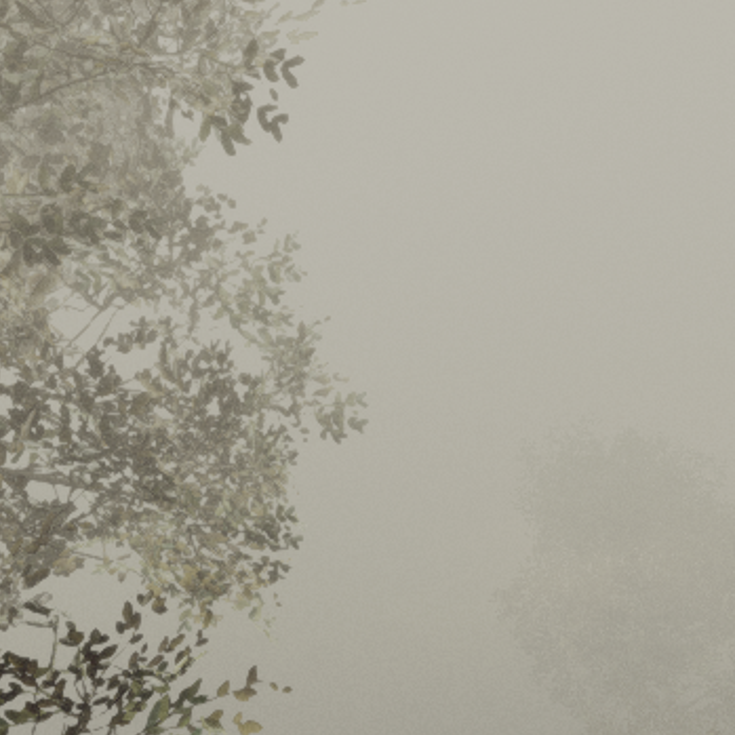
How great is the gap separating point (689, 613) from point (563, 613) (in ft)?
23.7

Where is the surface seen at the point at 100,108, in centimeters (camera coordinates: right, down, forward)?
(-269, -256, 653)

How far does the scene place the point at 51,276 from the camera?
6.13m

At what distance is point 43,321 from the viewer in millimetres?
8112

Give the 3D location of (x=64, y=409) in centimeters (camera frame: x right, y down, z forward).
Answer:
(-342, 48, 720)

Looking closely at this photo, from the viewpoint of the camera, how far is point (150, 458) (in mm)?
7333

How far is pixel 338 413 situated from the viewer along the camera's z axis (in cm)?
1000

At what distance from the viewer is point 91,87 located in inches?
270
